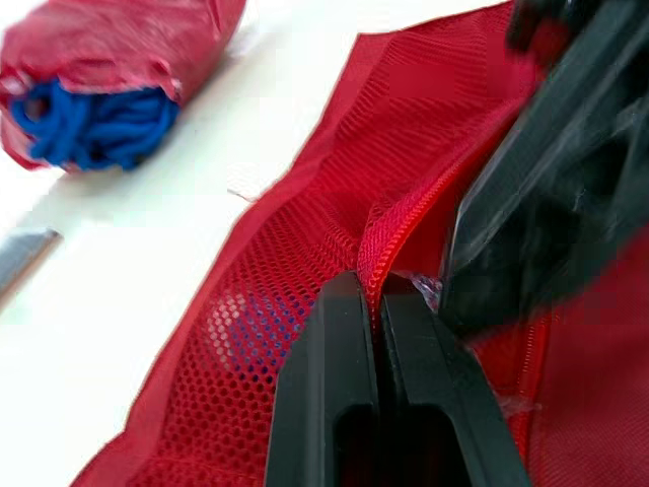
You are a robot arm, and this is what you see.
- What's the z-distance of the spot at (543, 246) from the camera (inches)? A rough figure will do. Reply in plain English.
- The spot at (543, 246) sits 3 inches from the camera.
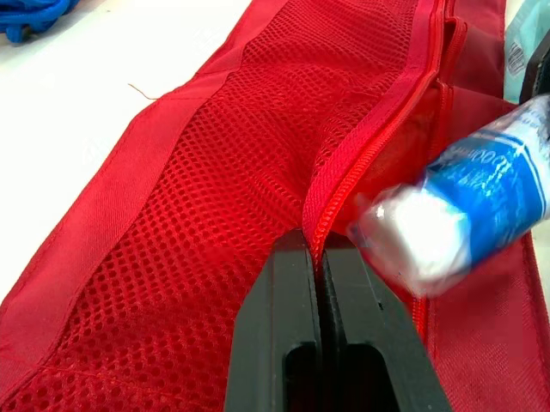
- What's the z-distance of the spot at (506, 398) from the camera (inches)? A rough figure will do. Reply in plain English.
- The spot at (506, 398) sits 4 inches from the camera.
